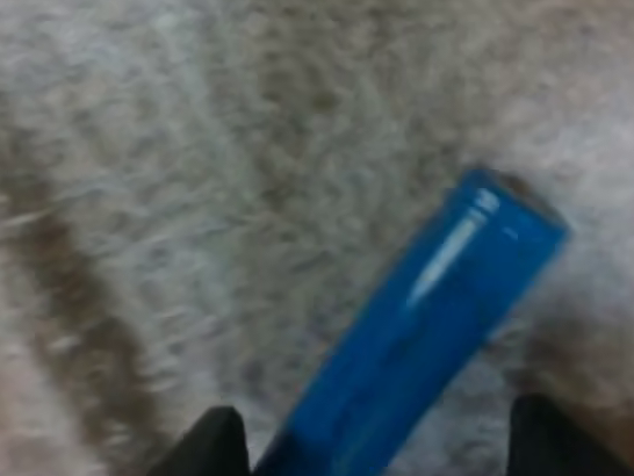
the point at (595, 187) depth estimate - 0.11m
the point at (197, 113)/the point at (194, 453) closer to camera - The point at (194, 453)
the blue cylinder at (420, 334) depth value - 0.10m
